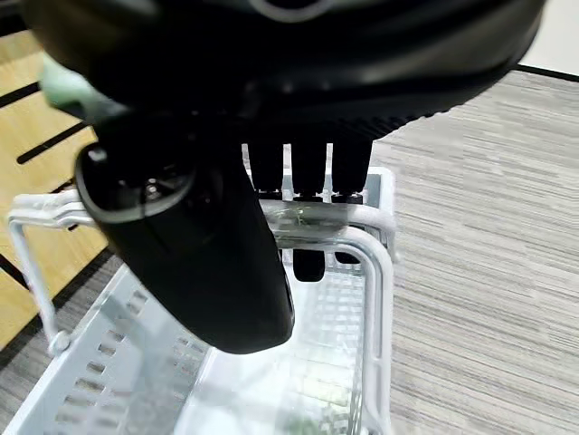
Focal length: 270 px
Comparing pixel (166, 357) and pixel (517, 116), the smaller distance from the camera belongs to pixel (166, 357).
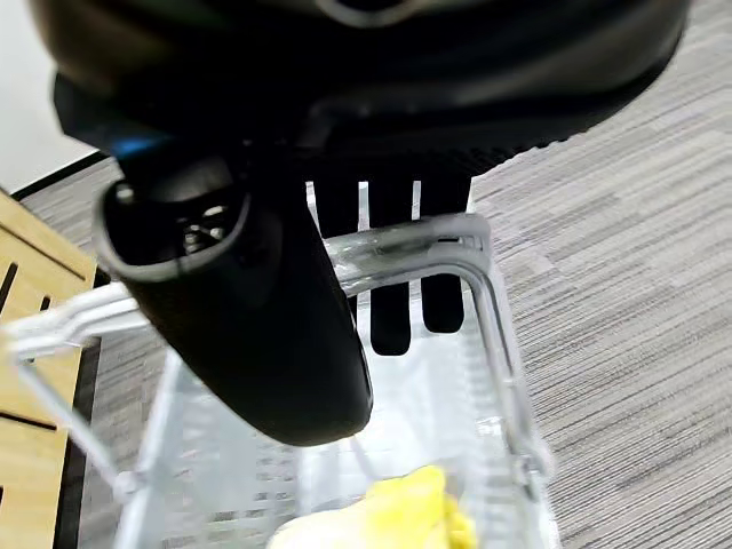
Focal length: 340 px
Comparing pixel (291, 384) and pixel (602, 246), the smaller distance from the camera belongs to pixel (291, 384).
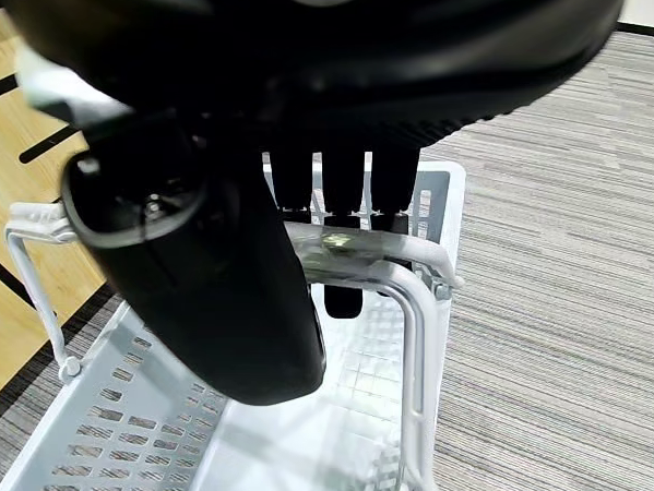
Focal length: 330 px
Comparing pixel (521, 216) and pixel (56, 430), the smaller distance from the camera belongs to pixel (56, 430).
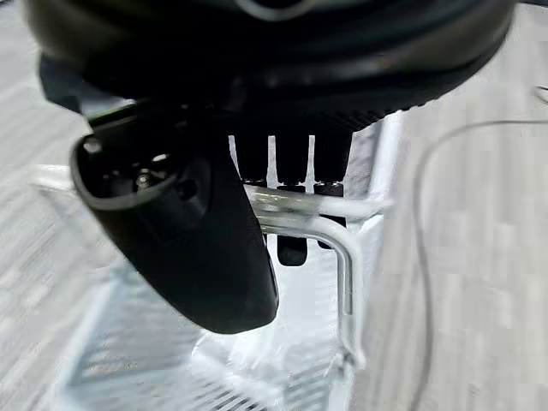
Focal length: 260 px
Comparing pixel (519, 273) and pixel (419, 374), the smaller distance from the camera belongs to pixel (419, 374).
